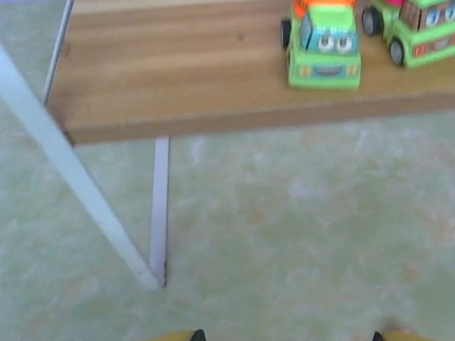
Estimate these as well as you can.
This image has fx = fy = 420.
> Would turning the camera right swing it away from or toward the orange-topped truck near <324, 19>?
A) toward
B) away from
A
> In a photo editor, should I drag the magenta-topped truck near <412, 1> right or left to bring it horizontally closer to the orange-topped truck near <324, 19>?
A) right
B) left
B
